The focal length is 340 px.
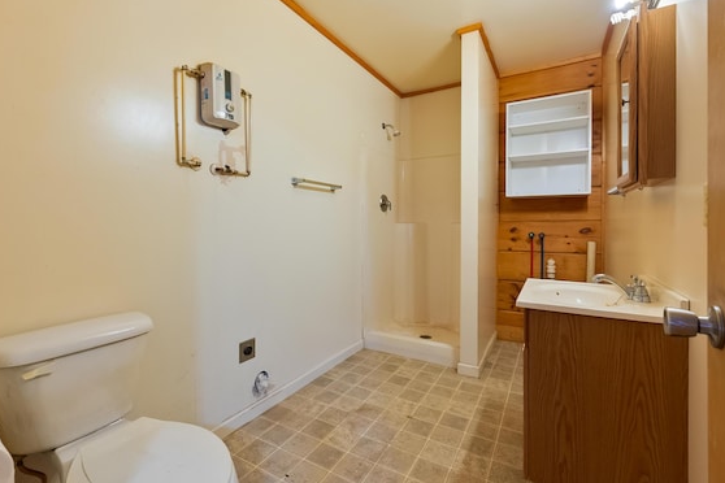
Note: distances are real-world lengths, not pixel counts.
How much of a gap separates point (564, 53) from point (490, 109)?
0.74 metres

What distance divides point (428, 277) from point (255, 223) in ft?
6.51

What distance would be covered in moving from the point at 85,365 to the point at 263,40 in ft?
5.66

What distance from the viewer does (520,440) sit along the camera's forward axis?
175 centimetres

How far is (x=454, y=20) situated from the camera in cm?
227

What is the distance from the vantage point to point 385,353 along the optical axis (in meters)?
2.83

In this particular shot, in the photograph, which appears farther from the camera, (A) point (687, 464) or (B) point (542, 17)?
(B) point (542, 17)

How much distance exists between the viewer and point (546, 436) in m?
1.29

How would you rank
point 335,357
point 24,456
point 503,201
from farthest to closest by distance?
point 503,201
point 335,357
point 24,456

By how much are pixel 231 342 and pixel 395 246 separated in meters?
1.99

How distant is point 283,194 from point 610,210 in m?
2.44

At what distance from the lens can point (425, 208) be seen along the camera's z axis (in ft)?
11.2

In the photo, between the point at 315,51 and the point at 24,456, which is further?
the point at 315,51

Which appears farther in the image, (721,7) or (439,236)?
(439,236)

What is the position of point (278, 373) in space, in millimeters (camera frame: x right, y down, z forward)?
(-499, 776, 2027)

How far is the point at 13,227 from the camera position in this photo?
3.26 ft

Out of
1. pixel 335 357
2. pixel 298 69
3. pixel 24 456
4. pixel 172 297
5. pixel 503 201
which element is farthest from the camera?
pixel 503 201

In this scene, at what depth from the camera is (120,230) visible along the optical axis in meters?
1.25

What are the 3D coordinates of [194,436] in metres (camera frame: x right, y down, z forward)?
(-0.52, 0.60, 1.04)

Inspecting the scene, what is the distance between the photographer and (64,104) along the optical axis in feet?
3.53

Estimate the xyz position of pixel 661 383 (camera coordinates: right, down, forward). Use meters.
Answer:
(0.96, 0.46, 1.16)

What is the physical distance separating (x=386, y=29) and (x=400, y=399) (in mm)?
2450

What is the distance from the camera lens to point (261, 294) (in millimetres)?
1887
